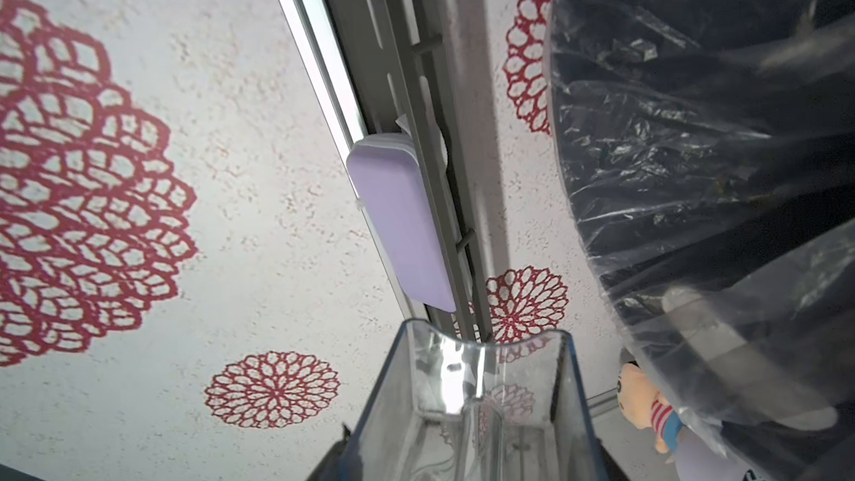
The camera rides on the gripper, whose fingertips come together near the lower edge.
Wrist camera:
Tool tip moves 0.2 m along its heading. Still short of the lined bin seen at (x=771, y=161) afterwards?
No
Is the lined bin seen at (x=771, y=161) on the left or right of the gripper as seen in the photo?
Right
